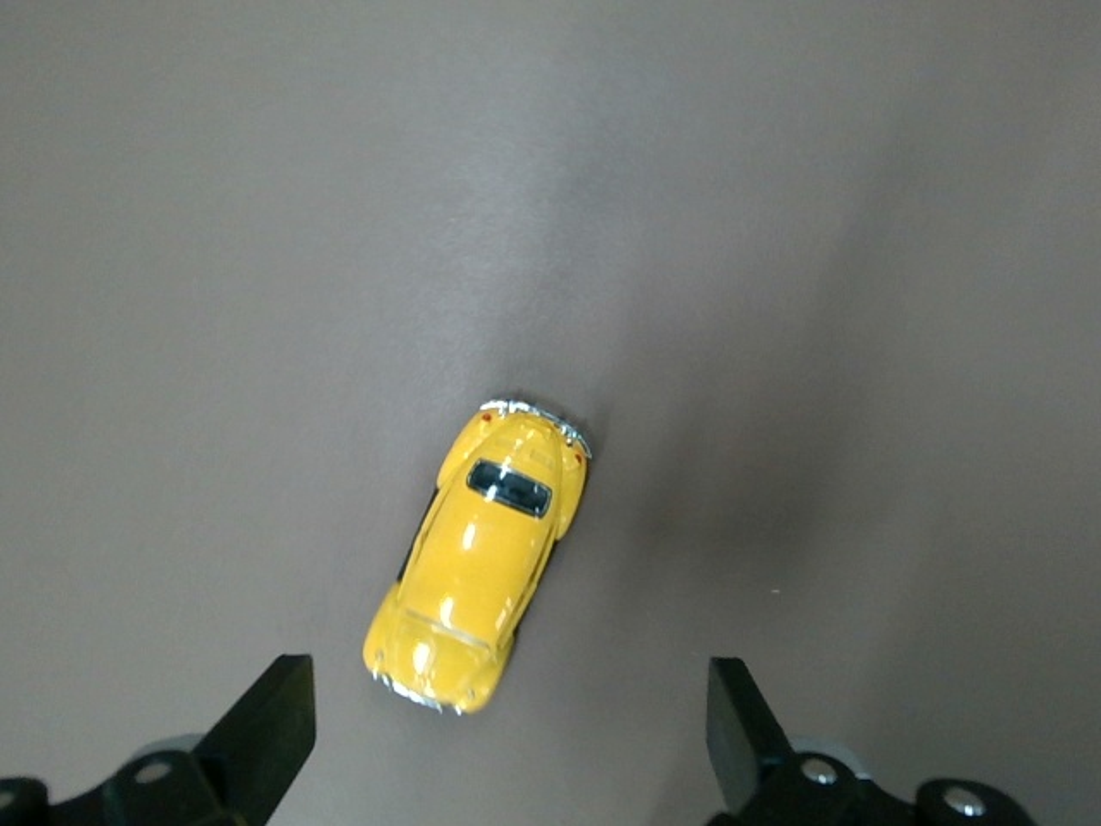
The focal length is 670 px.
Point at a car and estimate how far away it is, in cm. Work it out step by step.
Position in the image: (513, 472)
Endpoints: (412, 699), (545, 409)
Span in pixels = sqrt((545 - 412)^2 + (699 - 409)^2) = 319 px
Actual span: about 10.4 cm
Depth = focal length * actual span / span in pixels = 670 * 10.4 / 319 = 21.8 cm
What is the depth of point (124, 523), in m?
0.238
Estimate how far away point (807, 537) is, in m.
0.235
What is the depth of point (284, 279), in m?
0.227
